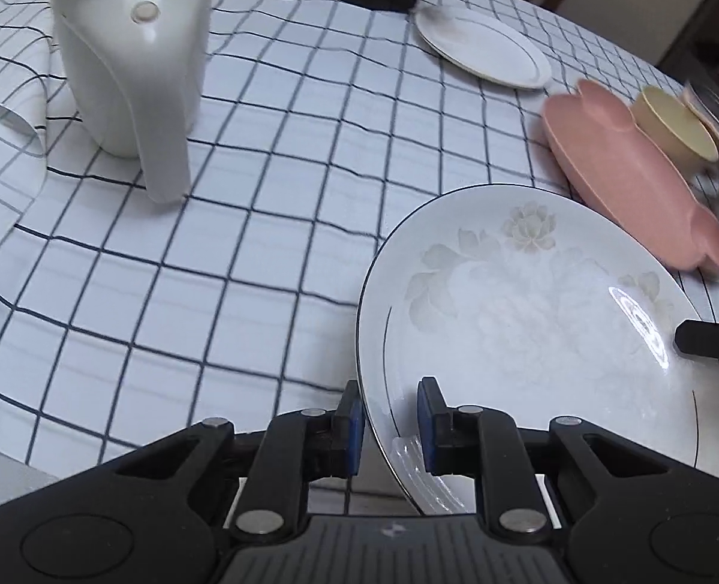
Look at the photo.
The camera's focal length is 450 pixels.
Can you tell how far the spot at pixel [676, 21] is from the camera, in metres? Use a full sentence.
Measured from the camera, the spot at pixel [676, 21] is 0.972 m away.
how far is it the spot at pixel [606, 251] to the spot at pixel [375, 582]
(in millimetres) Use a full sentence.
Between the spot at pixel [606, 251] and the spot at pixel [375, 582], the distance is 221 mm.
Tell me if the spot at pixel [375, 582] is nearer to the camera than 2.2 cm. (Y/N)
N.
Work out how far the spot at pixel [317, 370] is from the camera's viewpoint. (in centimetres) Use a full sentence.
The spot at pixel [317, 370] appears at a camera distance of 21.7 cm.
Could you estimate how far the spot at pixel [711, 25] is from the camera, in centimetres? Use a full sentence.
In camera coordinates, the spot at pixel [711, 25] has a depth of 194.0 cm.
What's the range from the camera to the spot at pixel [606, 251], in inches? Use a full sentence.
The camera is separated from the spot at pixel [606, 251] by 8.5 in.
